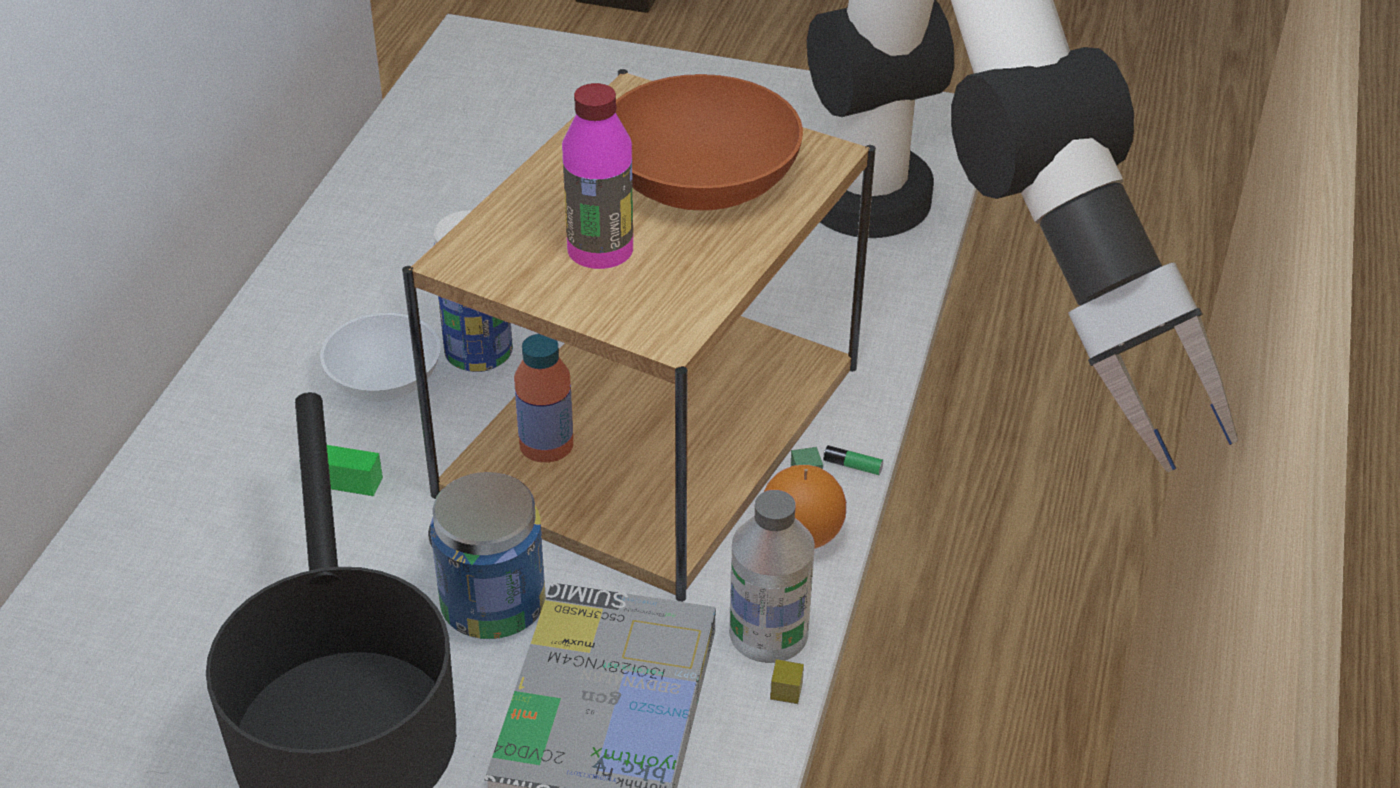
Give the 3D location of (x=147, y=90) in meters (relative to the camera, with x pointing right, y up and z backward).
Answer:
(-0.516, 0.283, -1.719)

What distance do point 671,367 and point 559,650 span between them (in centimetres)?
24.2

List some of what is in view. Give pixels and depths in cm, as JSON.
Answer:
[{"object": "bottle", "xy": [543, 401], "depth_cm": 151.1}]

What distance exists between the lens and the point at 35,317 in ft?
5.279

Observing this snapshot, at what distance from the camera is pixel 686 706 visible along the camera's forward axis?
134.9cm

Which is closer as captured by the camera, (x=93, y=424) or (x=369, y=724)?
(x=369, y=724)

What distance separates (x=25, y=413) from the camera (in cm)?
162.3

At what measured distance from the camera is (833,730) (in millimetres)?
2424

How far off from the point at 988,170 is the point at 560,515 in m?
0.443

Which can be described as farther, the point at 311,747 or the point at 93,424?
the point at 93,424

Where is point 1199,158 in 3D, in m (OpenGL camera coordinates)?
(0.926, 0.436, -3.413)

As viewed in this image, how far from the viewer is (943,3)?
382.5 cm

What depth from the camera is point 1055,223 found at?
142.2 centimetres

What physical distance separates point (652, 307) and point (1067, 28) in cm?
261.2

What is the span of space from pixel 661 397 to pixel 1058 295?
162.8 cm

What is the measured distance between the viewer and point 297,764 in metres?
1.244

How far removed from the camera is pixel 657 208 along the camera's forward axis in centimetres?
144.9

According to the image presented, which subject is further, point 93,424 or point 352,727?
point 93,424
